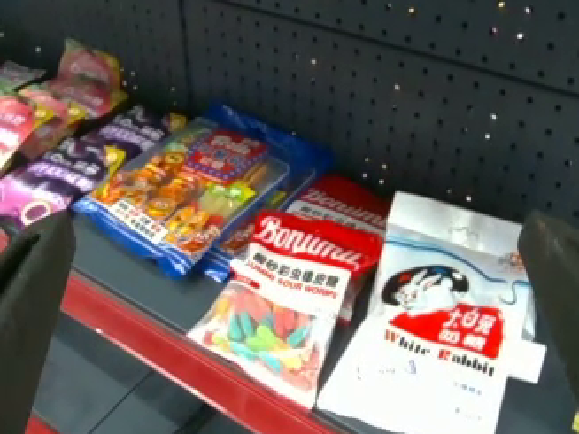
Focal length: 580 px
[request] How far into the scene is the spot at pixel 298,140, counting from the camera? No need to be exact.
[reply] It's 0.68 m away.
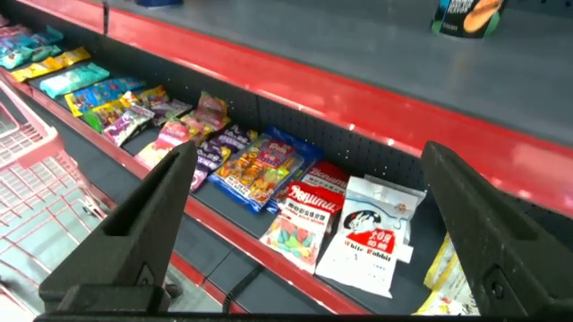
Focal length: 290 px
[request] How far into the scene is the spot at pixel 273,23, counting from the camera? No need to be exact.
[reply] It's 0.35 m away.
